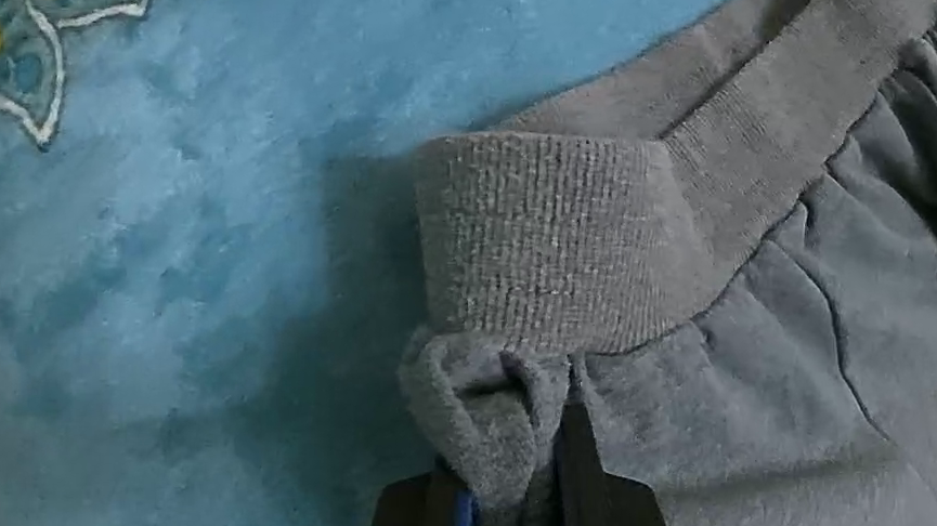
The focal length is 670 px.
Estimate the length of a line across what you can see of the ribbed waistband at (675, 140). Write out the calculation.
Physical size ≈ 7.0 cm
Edges: (633, 60), (741, 265)
Size in pixels = sqrt((741 - 633)^2 + (265 - 60)^2) = 232 px
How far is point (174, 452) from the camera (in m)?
0.141
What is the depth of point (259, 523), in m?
0.146
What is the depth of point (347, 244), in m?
0.162
